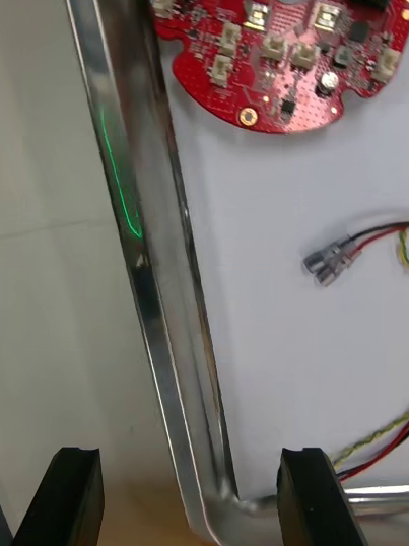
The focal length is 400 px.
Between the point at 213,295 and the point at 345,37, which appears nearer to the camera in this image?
the point at 345,37

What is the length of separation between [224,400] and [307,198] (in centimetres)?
11.1

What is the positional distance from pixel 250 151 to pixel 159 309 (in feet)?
0.246

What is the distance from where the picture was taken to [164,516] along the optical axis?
24.5 centimetres

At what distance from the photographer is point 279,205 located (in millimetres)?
173

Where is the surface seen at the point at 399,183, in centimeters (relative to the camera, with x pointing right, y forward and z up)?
(8.0, 16.6, 3.7)

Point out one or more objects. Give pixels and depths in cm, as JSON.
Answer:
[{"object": "round red circuit board", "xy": [291, 31], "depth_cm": 14.0}]

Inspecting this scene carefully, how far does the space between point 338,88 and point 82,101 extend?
0.103 metres

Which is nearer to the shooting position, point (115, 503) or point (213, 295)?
point (213, 295)

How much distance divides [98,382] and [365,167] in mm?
167

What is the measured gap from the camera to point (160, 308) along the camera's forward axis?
0.531 feet

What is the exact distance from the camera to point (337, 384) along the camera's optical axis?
0.201 metres

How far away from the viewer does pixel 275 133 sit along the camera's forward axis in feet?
0.492

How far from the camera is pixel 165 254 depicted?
163 mm

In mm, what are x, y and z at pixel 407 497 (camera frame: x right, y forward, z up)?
(108, 216, -119)

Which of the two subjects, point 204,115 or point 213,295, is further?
point 213,295

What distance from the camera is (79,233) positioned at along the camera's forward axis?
187mm

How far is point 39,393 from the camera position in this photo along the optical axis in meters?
0.221
